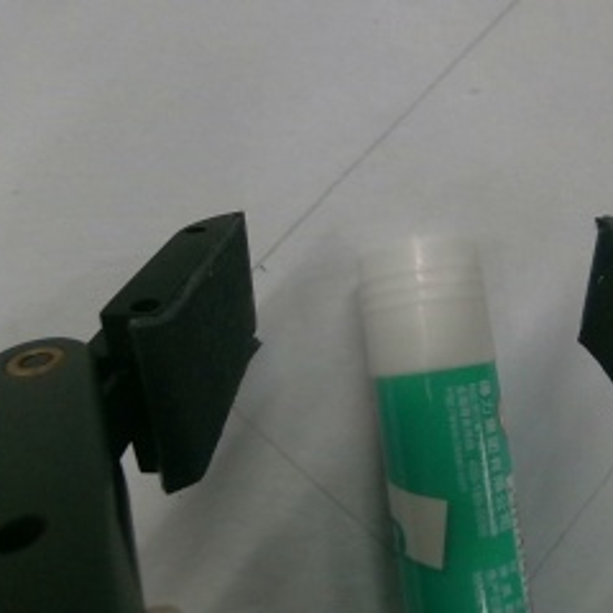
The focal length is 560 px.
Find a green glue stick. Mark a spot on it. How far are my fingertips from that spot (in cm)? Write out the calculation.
Where the fingertips would meet: at (407, 282), depth ≈ 10.8 cm
Green glue stick: at (422, 287), depth ≈ 10.4 cm
Ahead = object depth − fingertip depth = 10.4 − 10.8 = -0.4 cm
Right of the fingertips ≈ 0.3 cm
Down from the fingertips ≈ 0.1 cm
Straight-line distance = √(ahead² + right² + down²) = √((-0.4)² + 0.3² + 0.1²) = 0.5 cm
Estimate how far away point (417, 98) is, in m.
0.134
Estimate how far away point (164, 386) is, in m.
0.076
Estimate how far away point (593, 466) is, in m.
0.126
